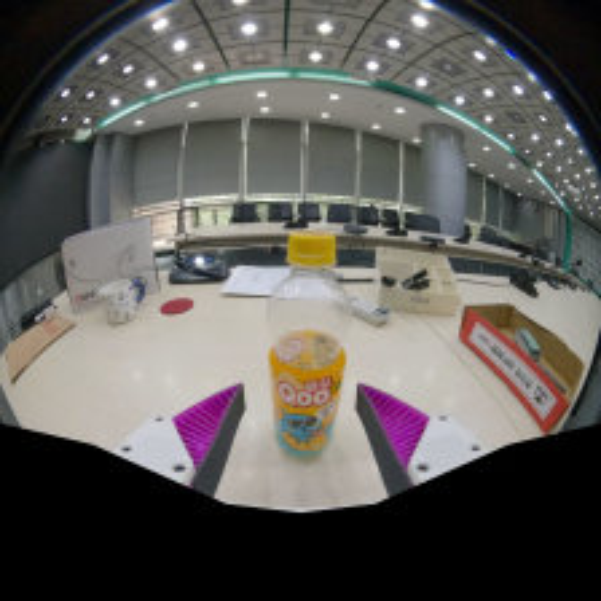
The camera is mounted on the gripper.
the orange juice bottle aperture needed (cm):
4.7
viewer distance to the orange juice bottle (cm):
14.2
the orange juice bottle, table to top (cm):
20.8
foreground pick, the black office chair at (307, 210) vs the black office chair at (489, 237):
black office chair at (489, 237)
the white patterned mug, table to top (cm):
8.2
